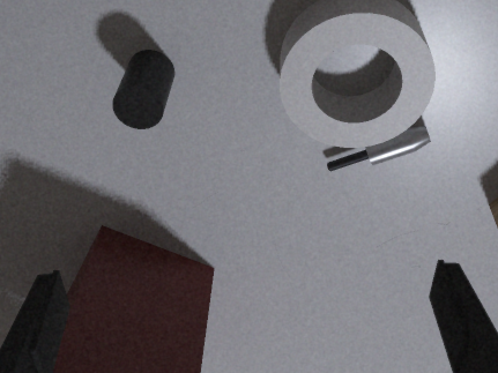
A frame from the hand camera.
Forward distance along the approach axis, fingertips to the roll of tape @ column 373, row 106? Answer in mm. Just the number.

111

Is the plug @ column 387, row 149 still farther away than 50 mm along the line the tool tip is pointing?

Yes

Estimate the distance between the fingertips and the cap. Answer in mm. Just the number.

108

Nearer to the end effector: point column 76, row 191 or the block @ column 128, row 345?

block @ column 128, row 345

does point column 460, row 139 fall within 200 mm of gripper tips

Yes

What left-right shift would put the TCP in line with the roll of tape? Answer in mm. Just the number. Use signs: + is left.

-48

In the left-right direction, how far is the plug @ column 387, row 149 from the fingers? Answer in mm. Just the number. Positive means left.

-56

